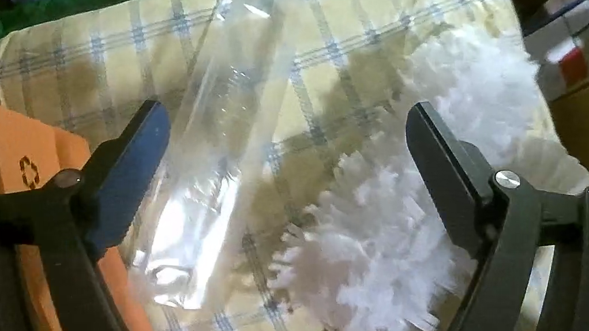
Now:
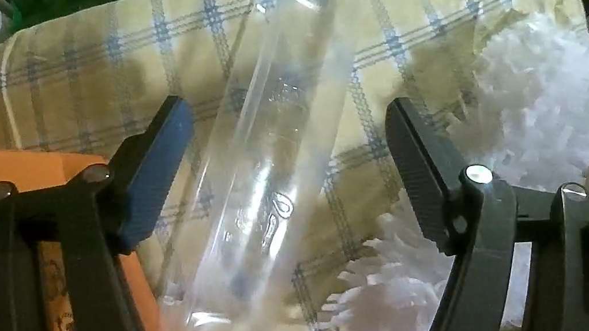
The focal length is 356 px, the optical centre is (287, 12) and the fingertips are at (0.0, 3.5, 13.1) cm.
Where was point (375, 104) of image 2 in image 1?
[316, 98]
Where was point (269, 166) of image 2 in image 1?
[221, 150]
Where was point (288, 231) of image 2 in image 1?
[240, 205]
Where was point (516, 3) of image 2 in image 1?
[447, 16]
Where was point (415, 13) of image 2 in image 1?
[352, 24]
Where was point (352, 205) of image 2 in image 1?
[296, 183]
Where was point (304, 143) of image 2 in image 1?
[253, 130]
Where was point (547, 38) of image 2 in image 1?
[465, 41]
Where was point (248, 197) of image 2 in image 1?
[206, 175]
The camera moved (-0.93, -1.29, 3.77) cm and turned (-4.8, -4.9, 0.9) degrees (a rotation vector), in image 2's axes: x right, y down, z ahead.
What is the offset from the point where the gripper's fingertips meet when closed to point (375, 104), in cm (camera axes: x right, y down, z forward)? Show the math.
Match in image 1: (316, 98)
Lens distortion: small
Corrected for the turn = (316, 98) rotated by (4.8, 4.9, -0.9) degrees = (347, 67)
Disparity in y = 67 − 104 = -37 px
Pixels from centre = 67 − 12 = 55 px
Depth = (focal length × move down − pixels from centre × move ahead) / disparity = (356 × (-1.29) − 55 × 3.77) / (-37) = (-459.24 − 207.35) / (-37) = -666.59 / (-37) = 18.0 cm
Right of the camera ≈ 4.7 cm
Down from the camera ≈ 4.9 cm
From the fingertips = (right, down, depth) − fingertips = (4.7, 4.9, 18.0) − (0.0, 3.5, 13.1) = (4.7, 1.4, 4.9) cm
Between the fingers? no
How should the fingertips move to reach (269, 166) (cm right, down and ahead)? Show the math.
Match in image 1: (221, 150)
Lens distortion: small
Corrected for the turn = (221, 150) rotated by (4.8, 4.9, -0.9) degrees = (255, 116)
Disparity in y = 116 − 166 = -50 px
Pixels from centre = 116 − 12 = 104 px
Depth = (focal length × move down − pixels from centre × move ahead) / disparity = (356 × (-1.29) − 104 × 3.77) / (-50) = (-459.24 − 392.08) / (-50) = -851.32 / (-50) = 17.0 cm
Right of the camera ≈ -0.9 cm
Down from the camera ≈ 7.9 cm
From the fingertips = (right, down, depth) − fingertips = (-0.9, 7.9, 17.0) − (0.0, 3.5, 13.1) = (-0.9, 4.4, 3.9) cm
Between the fingers? no
